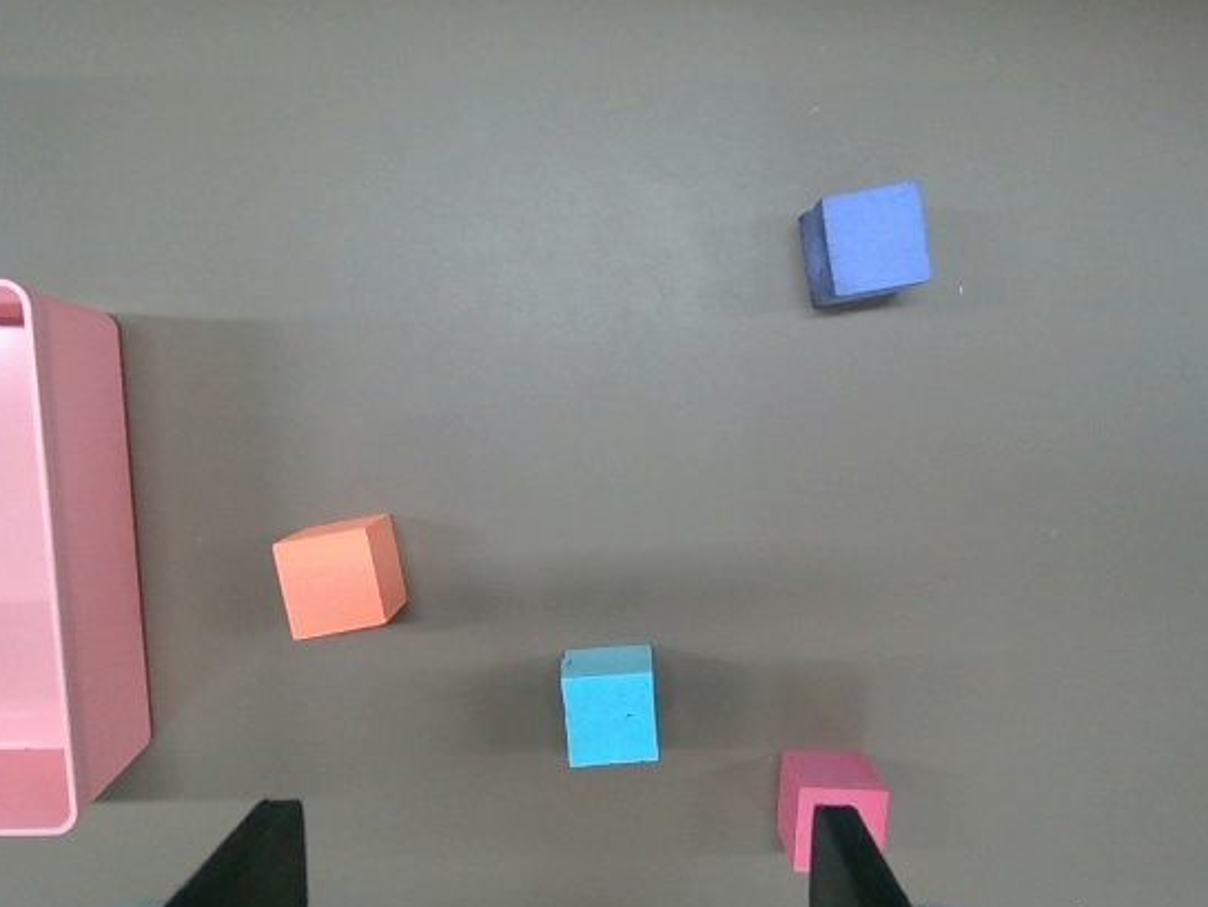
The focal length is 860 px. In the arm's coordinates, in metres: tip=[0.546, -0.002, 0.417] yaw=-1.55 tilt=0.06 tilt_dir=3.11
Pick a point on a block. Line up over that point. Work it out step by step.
Block: pixel (340, 568)
Going straight down, the gripper lands at: (603, 496)
Offset right in the picture: about -0.162 m
Offset up in the picture: about -0.033 m
Picture right, in the arm's axes = (cos(yaw), sin(yaw)) = (cos(-1.55), sin(-1.55)) = (0.021, -1.000)
Picture up, in the arm's axes = (-sin(yaw), cos(yaw)) = (1.000, 0.021)
Move = offset right * picture right + offset up * picture up = -0.162 * (0.021, -1.000) + (-0.033) * (1.000, 0.021) = (-0.036, 0.161) m
Target = tip + move = (0.546, -0.002) + (-0.036, 0.161) = (0.510, 0.159) m
Distance to move = sqrt((-0.036)^2 + 0.161^2) = 0.165 m
Lined up already (within 0.02 m)? 0.165 >= 0.02, so no
